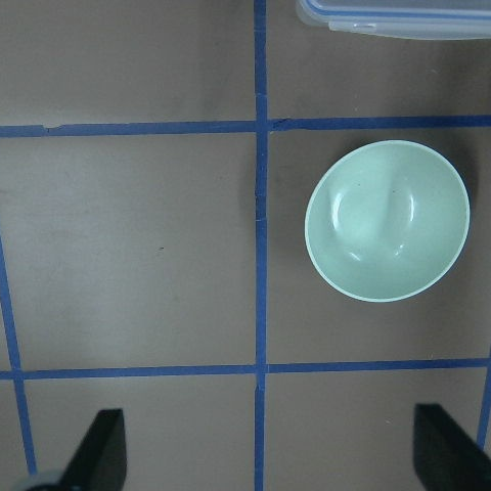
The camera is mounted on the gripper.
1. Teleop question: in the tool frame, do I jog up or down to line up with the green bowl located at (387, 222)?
It's up in the gripper's frame.
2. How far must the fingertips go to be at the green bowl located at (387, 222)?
That's about 0.321 metres.
